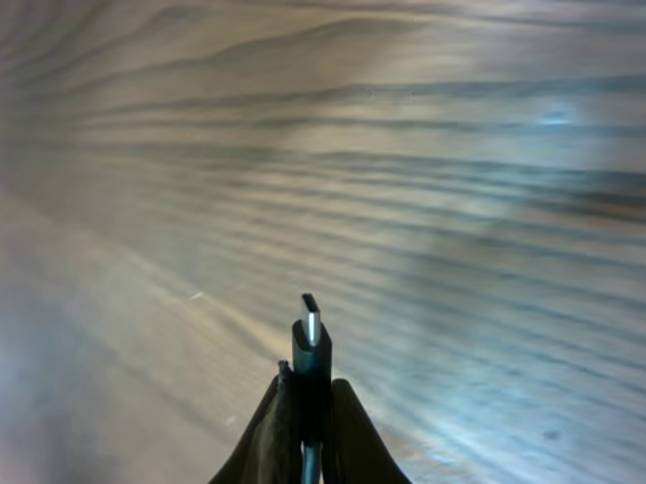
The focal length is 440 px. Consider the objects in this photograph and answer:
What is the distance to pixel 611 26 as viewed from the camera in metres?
0.099

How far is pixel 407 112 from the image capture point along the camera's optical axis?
13.0 cm

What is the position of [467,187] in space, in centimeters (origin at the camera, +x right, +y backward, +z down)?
(4.2, -12.5, -1.6)

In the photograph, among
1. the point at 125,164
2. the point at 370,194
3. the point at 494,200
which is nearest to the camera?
the point at 494,200

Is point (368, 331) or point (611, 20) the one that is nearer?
point (611, 20)

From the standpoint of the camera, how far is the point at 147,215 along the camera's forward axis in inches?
8.29

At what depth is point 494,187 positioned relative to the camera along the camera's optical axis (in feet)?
0.398

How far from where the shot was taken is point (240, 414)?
21.0 cm

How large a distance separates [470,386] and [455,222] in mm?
54

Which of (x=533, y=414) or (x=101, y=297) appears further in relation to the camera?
(x=101, y=297)

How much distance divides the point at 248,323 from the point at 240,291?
1.5cm

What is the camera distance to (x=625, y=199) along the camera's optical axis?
10.5 cm

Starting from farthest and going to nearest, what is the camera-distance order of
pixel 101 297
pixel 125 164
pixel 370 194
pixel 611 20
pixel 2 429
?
1. pixel 2 429
2. pixel 101 297
3. pixel 125 164
4. pixel 370 194
5. pixel 611 20

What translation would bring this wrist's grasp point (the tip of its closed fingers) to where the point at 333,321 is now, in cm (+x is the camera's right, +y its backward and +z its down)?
(0.4, -7.0, -0.4)

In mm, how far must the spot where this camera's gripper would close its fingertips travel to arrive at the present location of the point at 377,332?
63

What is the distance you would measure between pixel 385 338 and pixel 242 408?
0.093 m

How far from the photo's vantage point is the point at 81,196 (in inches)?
9.42

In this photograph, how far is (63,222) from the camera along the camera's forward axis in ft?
0.841

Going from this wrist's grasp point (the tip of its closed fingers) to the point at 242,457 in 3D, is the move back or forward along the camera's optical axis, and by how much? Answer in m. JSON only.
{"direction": "back", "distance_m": 0.034}

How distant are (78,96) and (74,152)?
31 mm

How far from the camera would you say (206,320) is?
20.6 centimetres

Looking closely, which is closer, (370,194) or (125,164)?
(370,194)

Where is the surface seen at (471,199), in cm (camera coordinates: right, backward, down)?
(4.3, -12.5, -1.2)

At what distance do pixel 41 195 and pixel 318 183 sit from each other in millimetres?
203

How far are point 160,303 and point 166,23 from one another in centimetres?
13.0

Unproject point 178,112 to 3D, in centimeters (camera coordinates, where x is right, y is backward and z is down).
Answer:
(-6.0, -18.2, -5.4)

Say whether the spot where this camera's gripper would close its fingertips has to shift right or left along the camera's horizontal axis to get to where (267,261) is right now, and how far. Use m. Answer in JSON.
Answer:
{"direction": "left", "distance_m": 0.022}
